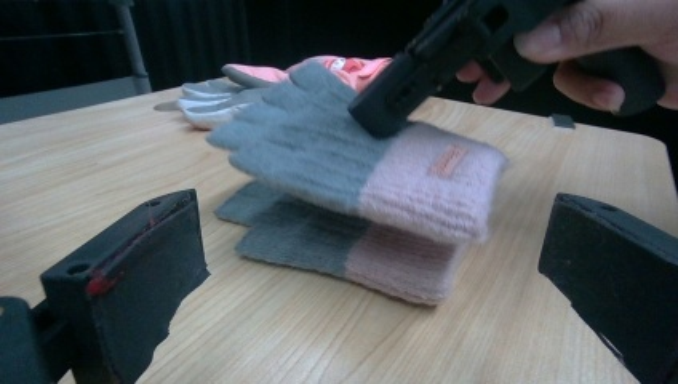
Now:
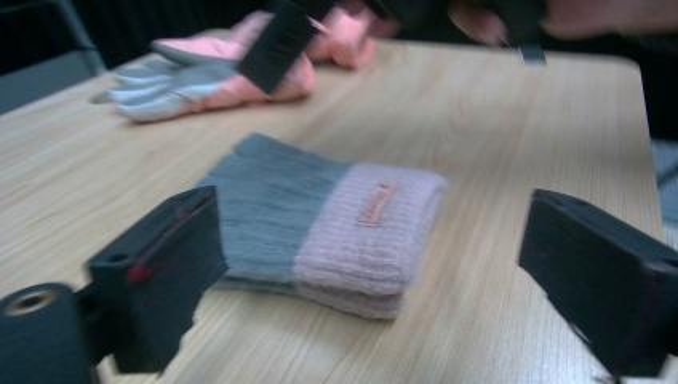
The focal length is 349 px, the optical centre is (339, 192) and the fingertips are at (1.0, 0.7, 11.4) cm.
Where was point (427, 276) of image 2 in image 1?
[467, 281]
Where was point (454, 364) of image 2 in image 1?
[495, 356]
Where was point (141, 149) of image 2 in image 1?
[200, 149]
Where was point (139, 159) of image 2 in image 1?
[198, 156]
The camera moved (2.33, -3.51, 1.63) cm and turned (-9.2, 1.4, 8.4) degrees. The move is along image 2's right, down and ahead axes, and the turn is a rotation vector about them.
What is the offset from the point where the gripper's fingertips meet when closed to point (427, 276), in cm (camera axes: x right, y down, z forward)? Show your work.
Same point in image 1: (467, 281)
Lens distortion: small
Corrected for the turn = (467, 281) rotated by (9.2, -1.4, -8.4) degrees = (462, 205)
Parallax in y = 205 − 276 = -71 px
Pixels from centre = 205 − 192 = 13 px
Depth = (focal length × move down − pixels from centre × move ahead) / parallax = (349 × (-3.51) − 13 × 1.63) / (-71) = (-1224.99 − 21.19) / (-71) = -1246.18 / (-71) = 17.6 cm
Right of the camera = (x − centre x) × depth / focal length = (427 − 339) × 17.6 / 349 = 4.4 cm
Down from the camera = (y − centre y) × depth / focal length = (276 − 192) × 17.6 / 349 = 4.2 cm
Offset = (right, down, depth) − fingertips = (4.4, 4.2, 17.6) − (1.0, 0.7, 11.4) = (3.4, 3.5, 6.2) cm
If I closed now, would that point be between the fingertips? no
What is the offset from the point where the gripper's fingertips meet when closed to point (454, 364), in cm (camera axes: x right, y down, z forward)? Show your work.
Same point in image 1: (495, 356)
Lens distortion: small
Corrected for the turn = (495, 356) rotated by (9.2, -1.4, -8.4) degrees = (494, 269)
Parallax in y = 269 − 364 = -95 px
Pixels from centre = 269 − 192 = 77 px
Depth = (focal length × move down − pixels from centre × move ahead) / parallax = (349 × (-3.51) − 77 × 1.63) / (-95) = (-1224.99 − 125.51) / (-95) = -1350.5 / (-95) = 14.2 cm
Right of the camera ≈ 4.8 cm
Down from the camera ≈ 7.1 cm
Offset = (right, down, depth) − fingertips = (4.8, 7.1, 14.2) − (1.0, 0.7, 11.4) = (3.8, 6.4, 2.8) cm
If I closed now, would that point be between the fingertips? no
